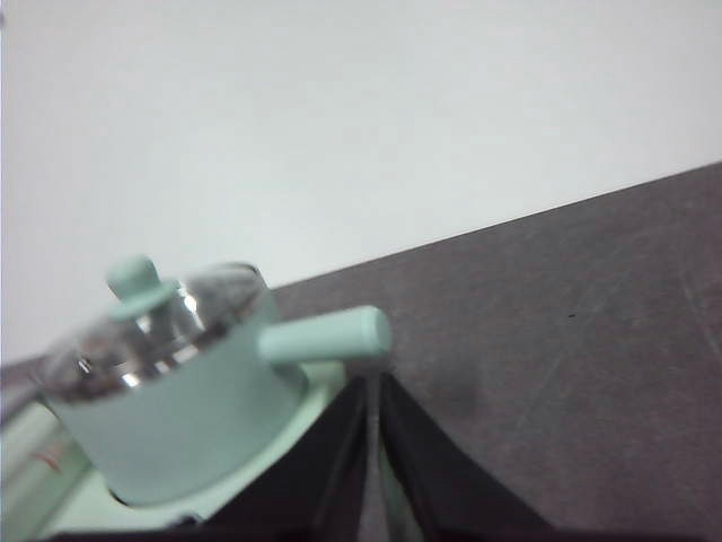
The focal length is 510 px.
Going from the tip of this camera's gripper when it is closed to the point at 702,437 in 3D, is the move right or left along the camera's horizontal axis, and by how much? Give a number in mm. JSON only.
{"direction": "right", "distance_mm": 192}

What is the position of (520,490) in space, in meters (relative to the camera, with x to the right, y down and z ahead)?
(0.090, 0.132, 0.305)

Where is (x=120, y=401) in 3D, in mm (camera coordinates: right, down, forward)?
(-142, 75, 292)

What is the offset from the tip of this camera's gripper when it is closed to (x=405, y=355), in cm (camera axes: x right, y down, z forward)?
(3.3, 5.3, 36.5)

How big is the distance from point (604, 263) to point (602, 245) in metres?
0.04

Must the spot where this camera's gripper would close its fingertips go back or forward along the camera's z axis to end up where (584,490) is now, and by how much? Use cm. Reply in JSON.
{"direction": "forward", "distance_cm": 16.7}

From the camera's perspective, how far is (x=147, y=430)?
0.983 ft

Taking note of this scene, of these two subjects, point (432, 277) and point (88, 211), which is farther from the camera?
point (88, 211)

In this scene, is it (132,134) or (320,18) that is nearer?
(320,18)

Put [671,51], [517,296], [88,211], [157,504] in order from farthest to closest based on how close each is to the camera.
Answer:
[88,211] > [671,51] > [517,296] > [157,504]

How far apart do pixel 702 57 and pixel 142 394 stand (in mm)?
713

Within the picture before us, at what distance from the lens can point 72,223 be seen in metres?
0.81

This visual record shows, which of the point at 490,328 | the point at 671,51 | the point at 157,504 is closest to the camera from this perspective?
the point at 157,504

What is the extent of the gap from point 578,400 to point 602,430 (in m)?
0.03

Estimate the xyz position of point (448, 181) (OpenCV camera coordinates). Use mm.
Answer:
(111, -125, 720)

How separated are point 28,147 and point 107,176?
0.416ft

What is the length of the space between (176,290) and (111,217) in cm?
54.1

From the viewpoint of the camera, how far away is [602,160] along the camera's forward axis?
68.5cm

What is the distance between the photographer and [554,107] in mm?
666

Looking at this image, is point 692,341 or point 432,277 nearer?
point 692,341

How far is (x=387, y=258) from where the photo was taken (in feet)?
2.49

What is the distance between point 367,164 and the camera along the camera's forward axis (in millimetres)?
725

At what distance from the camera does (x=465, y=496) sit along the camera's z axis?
0.07 m

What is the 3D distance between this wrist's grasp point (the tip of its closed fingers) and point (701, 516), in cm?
23.0

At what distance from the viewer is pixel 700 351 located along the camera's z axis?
0.36m

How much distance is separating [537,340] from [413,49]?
0.42 m

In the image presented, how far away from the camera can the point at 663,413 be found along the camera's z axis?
0.32 m
